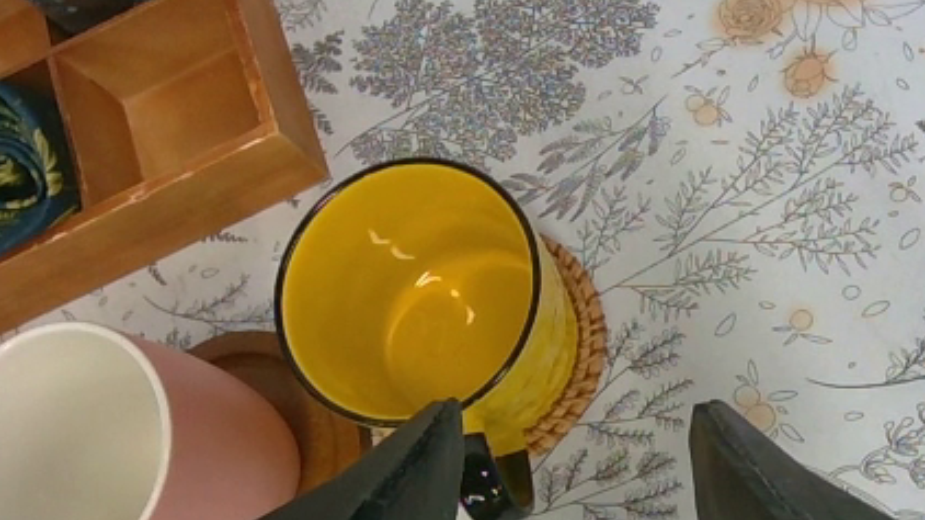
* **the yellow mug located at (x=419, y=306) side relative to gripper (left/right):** left
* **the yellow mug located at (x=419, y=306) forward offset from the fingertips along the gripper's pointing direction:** 147 millimetres
